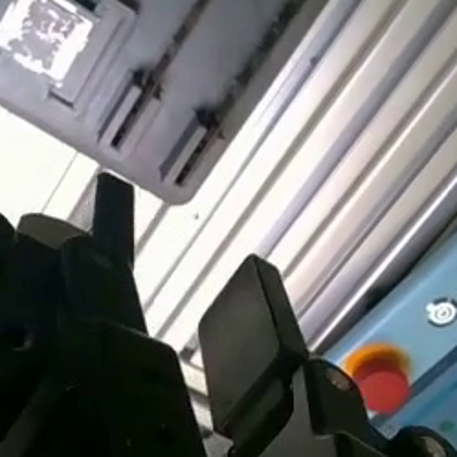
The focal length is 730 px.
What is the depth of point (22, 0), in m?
0.322
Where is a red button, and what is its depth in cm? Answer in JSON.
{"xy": [380, 377], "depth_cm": 37.7}
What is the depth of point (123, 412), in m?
0.080
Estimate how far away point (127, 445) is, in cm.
7.6
